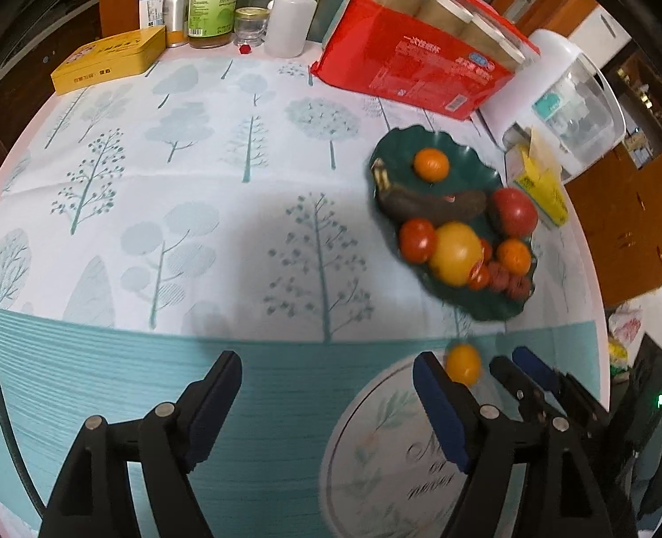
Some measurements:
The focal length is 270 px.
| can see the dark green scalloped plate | Yes. |
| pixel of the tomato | 416,239 |
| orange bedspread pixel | Not in this picture. |
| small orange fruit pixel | 462,363 |
